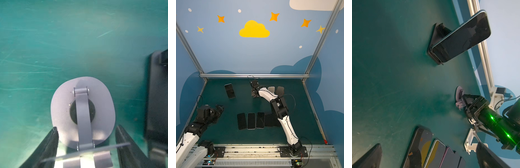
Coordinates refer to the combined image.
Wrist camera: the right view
<question>Could you estimate how far the black stand at x=438, y=34 is from the fingertips of the gripper?
[a] 3.9 cm [b] 32.5 cm [c] 16.1 cm [d] 8.0 cm</question>
<answer>b</answer>
